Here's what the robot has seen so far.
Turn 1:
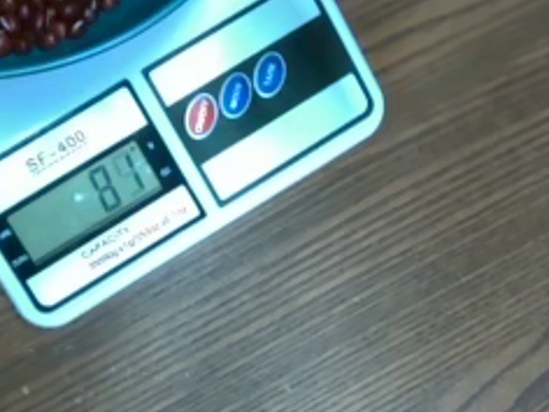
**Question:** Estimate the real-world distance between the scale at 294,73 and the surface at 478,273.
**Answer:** Approx. 10.8 cm.

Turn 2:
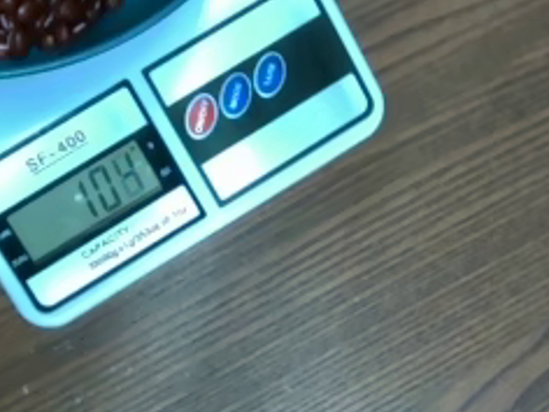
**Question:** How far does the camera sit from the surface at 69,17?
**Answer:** Approx. 22.2 cm.

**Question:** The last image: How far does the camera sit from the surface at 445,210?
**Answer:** Approx. 31.0 cm.

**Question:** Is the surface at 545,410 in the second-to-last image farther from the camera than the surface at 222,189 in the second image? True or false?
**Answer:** True.

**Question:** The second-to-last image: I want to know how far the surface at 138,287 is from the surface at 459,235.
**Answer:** Approx. 12.6 cm.

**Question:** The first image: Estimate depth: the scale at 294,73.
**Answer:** Approx. 27.7 cm.

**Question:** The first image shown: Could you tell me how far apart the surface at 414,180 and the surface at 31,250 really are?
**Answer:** Approx. 14.9 cm.

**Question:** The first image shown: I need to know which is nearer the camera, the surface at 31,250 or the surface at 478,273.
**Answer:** The surface at 31,250.

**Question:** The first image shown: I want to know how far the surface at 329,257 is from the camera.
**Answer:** Approx. 29.8 cm.

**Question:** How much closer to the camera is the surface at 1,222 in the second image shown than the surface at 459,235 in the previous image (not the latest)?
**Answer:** 6.5 cm.

